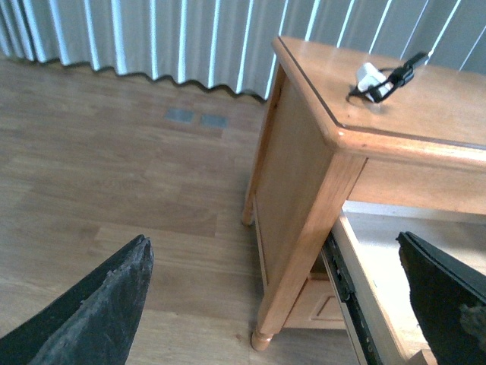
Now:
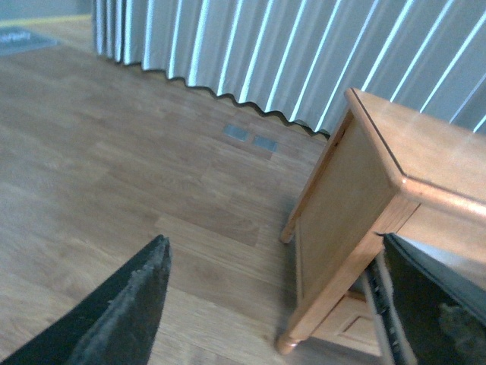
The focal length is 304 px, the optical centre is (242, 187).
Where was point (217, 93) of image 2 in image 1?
[153, 77]
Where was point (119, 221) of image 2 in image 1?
[51, 244]
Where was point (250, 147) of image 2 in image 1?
[198, 129]
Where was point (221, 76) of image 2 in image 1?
[152, 57]
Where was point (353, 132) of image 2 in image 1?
[289, 87]
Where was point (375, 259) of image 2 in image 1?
[331, 234]
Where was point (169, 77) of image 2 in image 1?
[95, 68]
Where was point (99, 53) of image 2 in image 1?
[8, 55]
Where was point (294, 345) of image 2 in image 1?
[269, 340]
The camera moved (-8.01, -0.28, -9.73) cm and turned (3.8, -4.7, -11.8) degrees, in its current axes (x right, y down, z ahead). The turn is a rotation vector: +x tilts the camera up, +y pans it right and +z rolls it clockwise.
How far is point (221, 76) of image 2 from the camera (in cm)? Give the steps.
In image 1: (152, 57)
Lens distortion: small
With the camera's turn undone = (152, 57) rotated by (-3.8, 4.7, 11.8) degrees = (205, 70)
Disparity in x = 205 − 221 = -16 px
Pixels from centre = 205 − 242 = -37 px
Depth = (focal length × move right − pixels from centre × move ahead) ÷ disparity = (304 × (-8.01) − (-37) × (-9.73)) ÷ (-16) = (-2435.04 − 360.01) ÷ (-16) = -2795.05 ÷ (-16) = 174.7 cm
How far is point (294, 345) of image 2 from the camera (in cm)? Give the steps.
In image 1: (269, 340)
Lens distortion: small
With the camera's turn undone = (269, 340) rotated by (-3.8, 4.7, 11.8) degrees = (260, 372)
Disparity in x = 260 − 294 = -34 px
Pixels from centre = 260 − 242 = 18 px
Depth = (focal length × move right − pixels from centre × move ahead) ÷ disparity = (304 × (-8.01) − 18 × (-9.73)) ÷ (-34) = (-2435.04 − (-175.14)) ÷ (-34) = -2259.9 ÷ (-34) = 66.5 cm
